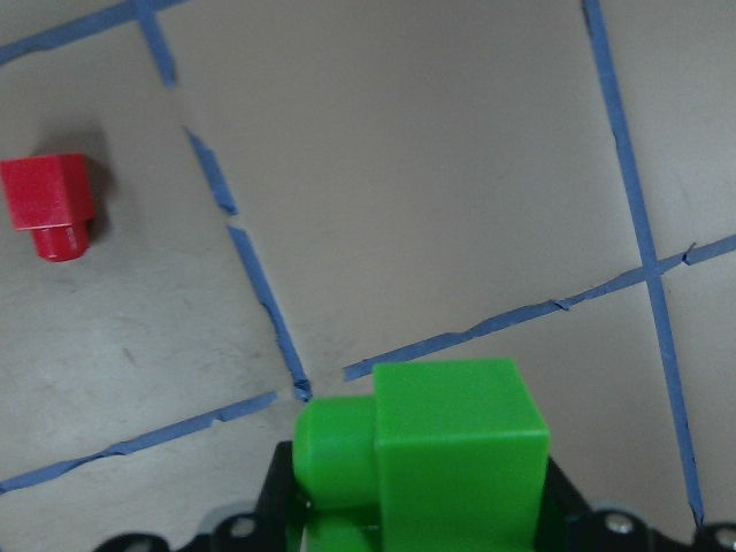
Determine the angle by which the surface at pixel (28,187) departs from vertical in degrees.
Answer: 89°
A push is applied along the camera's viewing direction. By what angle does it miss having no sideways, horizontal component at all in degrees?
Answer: 15°
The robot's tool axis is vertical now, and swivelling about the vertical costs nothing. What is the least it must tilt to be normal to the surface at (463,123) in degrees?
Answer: 0°
